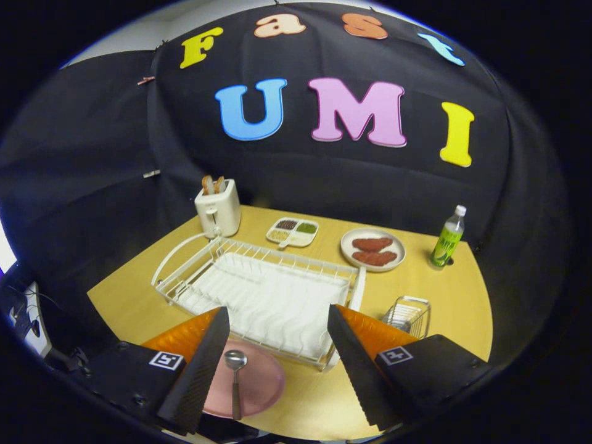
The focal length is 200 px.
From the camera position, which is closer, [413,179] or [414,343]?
[414,343]

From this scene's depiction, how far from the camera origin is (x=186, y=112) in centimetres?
71.4

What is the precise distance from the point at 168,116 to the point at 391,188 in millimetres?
1096

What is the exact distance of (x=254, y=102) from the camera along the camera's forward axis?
637 millimetres

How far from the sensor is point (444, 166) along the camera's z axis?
0.56m

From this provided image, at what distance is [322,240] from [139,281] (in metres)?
0.58

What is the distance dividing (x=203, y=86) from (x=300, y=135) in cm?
53.4

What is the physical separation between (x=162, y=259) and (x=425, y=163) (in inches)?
38.00

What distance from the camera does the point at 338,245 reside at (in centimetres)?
59.3

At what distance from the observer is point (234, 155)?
783 millimetres

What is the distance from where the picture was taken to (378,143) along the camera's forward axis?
1.995 feet

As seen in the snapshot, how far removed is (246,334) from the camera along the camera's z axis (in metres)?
0.32

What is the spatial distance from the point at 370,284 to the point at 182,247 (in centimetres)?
57.8

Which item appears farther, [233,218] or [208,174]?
[208,174]

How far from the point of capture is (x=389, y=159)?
624mm

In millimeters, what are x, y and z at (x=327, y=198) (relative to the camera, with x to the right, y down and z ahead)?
(121, -105, 770)

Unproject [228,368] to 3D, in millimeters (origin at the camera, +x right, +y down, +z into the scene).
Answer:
(-103, 271, 228)

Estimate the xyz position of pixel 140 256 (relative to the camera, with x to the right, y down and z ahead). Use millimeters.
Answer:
(-537, 132, 544)

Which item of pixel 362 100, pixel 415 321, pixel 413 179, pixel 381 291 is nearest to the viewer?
pixel 415 321

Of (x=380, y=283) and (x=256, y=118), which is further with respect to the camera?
(x=256, y=118)

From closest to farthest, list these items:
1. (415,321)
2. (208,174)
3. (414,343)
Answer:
(414,343) → (415,321) → (208,174)

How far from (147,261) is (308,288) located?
0.52m

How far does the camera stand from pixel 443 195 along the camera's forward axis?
0.61 metres
